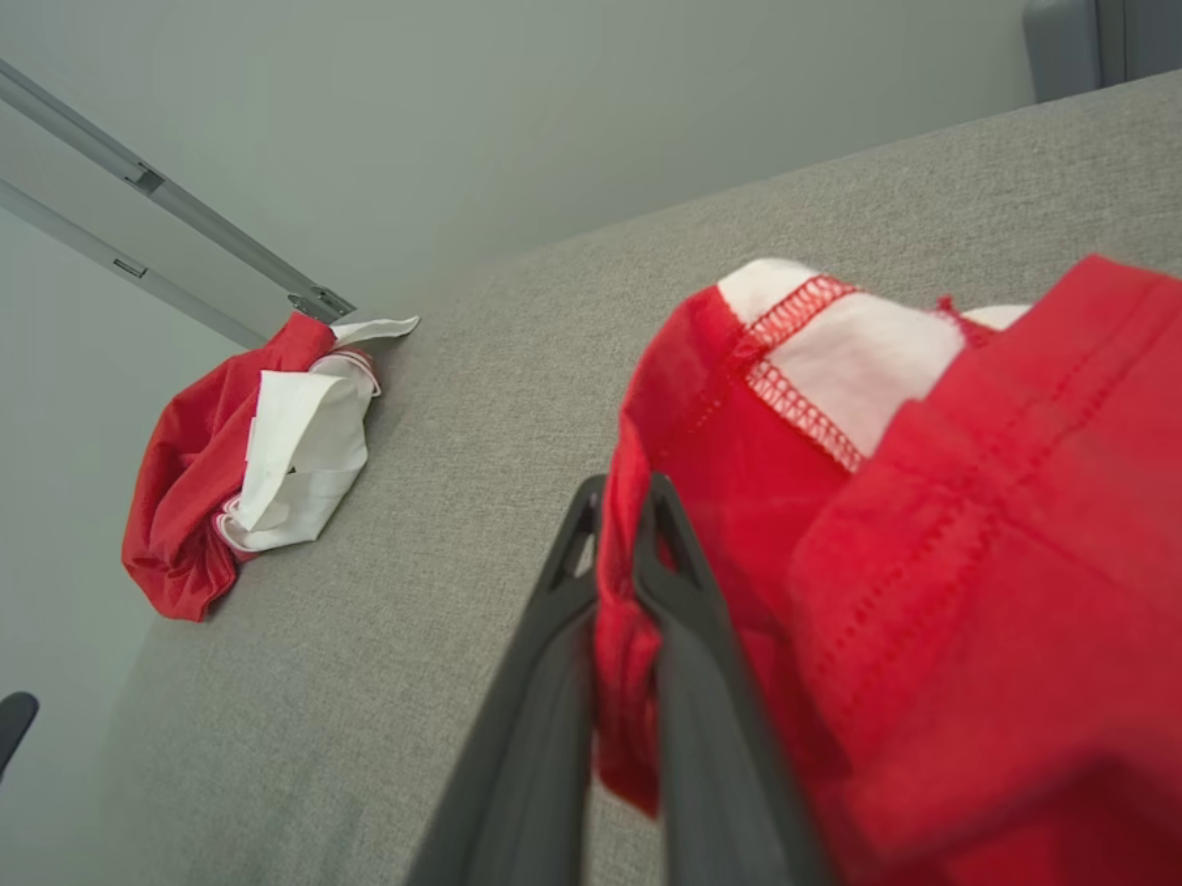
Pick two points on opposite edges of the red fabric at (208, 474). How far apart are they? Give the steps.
Real span ≈ 17.1 cm
Endpoints: (157, 609), (257, 349)
Span in the image = √((257 − 157)² + (609 − 349)²) = 279 px
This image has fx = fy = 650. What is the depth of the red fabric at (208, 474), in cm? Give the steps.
Depth = focal length × real span / span in the image = 650 × 17.1 / 279 = 39.8 cm
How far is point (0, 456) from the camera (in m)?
0.643
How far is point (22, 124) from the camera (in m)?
0.676
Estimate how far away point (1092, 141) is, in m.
0.194
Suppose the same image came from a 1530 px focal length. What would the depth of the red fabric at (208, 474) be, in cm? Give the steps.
Depth = focal length × real span / span in the image = 1530 × 17.1 / 279 = 93.8 cm
